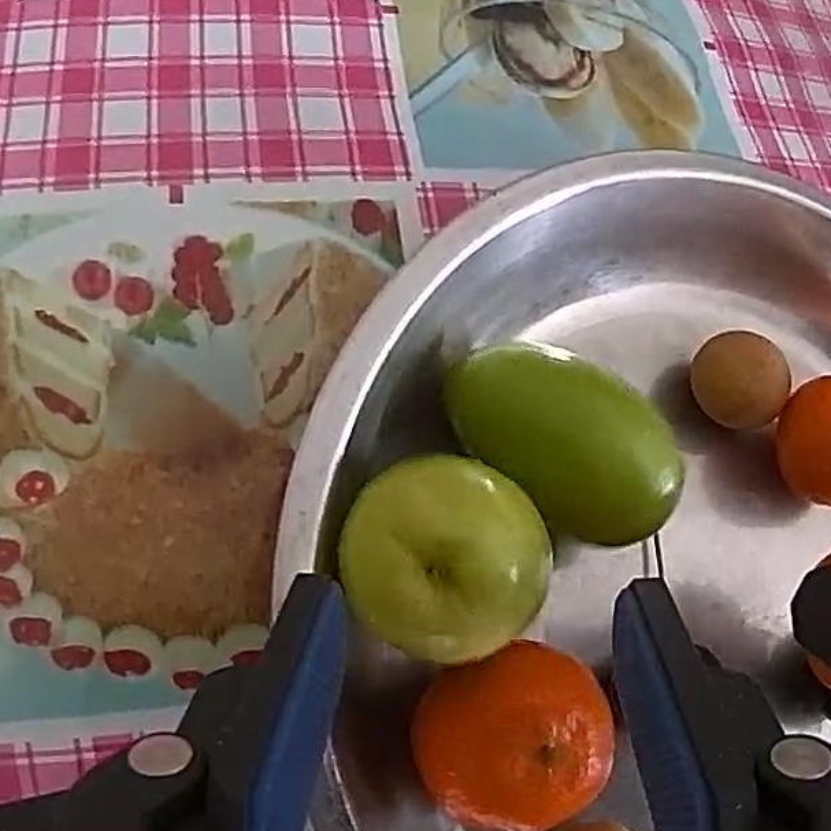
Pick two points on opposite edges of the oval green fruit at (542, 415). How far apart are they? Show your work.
Actual span ≈ 5.6 cm
Opposite edges: (471, 349), (663, 527)
Span in pixels = sqrt((663 - 471)^2 + (527 - 349)^2) = 262 px
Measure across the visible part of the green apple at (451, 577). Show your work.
Actual span ≈ 3.6 cm
Opposite edges: (405, 461), (484, 658)
Span in pixels = sqrt((484 - 405)^2 + (658 - 461)^2) = 212 px
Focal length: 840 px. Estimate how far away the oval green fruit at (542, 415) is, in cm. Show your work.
Distance from the camera = focal length * actual span / span in pixels = 840 * 5.6 / 262 = 18.0 cm
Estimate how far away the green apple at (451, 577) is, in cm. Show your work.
Distance from the camera = focal length * actual span / span in pixels = 840 * 3.6 / 212 = 14.3 cm
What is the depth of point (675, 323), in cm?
22.5
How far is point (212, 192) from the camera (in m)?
0.195
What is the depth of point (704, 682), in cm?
9.3
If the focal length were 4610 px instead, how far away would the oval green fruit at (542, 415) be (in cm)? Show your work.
Distance from the camera = focal length * actual span / span in pixels = 4610 * 5.6 / 262 = 98.5 cm
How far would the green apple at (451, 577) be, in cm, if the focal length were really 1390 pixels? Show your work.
Distance from the camera = focal length * actual span / span in pixels = 1390 * 3.6 / 212 = 23.6 cm
